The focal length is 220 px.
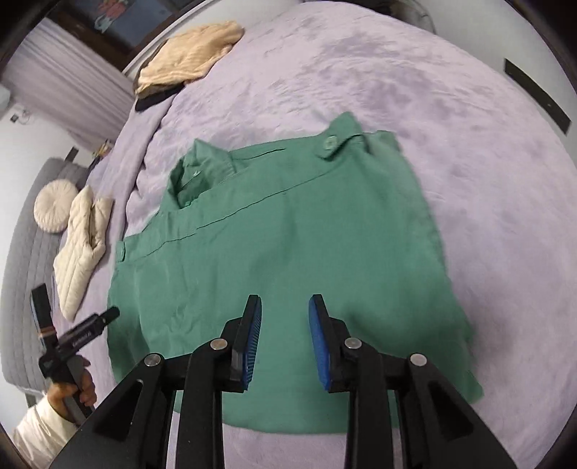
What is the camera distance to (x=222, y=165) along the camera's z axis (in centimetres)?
27.8

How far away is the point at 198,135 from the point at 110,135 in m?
2.064

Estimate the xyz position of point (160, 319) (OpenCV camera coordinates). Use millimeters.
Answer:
(-180, 107, 276)

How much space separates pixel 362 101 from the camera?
24.2 centimetres

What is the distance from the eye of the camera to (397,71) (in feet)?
0.700

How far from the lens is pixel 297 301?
0.662 feet

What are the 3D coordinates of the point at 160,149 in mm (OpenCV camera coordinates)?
(-341, -267, 505)

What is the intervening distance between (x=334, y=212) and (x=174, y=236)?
24.2 cm

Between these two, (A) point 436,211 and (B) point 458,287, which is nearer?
(B) point 458,287

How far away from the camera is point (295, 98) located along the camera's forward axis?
0.302 metres

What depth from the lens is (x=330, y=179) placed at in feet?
0.670

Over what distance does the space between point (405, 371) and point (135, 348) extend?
386 mm

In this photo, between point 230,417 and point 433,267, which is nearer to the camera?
point 433,267

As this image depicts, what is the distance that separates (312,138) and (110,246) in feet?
1.778

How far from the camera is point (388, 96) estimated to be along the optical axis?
21.8cm

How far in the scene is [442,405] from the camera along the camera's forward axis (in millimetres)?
44

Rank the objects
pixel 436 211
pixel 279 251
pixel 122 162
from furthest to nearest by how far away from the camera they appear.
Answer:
pixel 122 162, pixel 279 251, pixel 436 211

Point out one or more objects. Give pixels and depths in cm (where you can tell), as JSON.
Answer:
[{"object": "green shirt", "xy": [289, 245], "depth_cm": 21.9}, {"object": "tan sweater", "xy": [188, 54]}, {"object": "lavender bedspread", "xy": [451, 108], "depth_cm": 16.2}]
